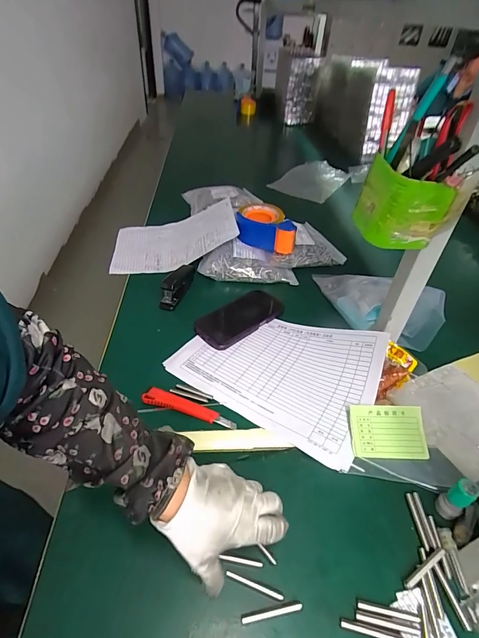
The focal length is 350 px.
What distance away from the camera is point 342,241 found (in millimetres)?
1001

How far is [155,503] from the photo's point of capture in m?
0.303

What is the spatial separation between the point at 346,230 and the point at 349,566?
0.822m

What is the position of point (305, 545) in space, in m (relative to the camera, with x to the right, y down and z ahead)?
(0.072, 0.246, 0.385)

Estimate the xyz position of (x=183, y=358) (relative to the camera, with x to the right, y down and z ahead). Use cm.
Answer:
(-9.2, 6.5, 58.4)

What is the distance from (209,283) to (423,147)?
1.537 ft

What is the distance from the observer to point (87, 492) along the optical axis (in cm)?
41.2

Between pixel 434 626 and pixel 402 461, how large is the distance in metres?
0.164

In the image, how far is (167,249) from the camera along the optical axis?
0.854 m

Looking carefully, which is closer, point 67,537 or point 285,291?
point 67,537

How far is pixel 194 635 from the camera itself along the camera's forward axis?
32.8 centimetres

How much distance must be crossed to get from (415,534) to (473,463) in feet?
0.421

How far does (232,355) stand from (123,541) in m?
0.304

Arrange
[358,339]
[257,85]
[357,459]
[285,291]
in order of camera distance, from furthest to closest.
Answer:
[257,85]
[285,291]
[358,339]
[357,459]

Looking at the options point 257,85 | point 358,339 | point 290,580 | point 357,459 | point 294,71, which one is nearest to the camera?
point 290,580

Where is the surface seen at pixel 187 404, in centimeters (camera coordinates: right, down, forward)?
(-7.3, 12.0, 49.9)

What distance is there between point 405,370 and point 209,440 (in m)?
0.302

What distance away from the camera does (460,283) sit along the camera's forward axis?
100.4 cm

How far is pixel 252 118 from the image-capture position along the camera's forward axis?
211.7 cm

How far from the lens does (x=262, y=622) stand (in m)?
0.334

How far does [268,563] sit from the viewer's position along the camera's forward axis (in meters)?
0.367

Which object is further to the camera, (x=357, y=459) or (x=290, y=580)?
(x=357, y=459)

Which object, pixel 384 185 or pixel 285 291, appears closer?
pixel 384 185
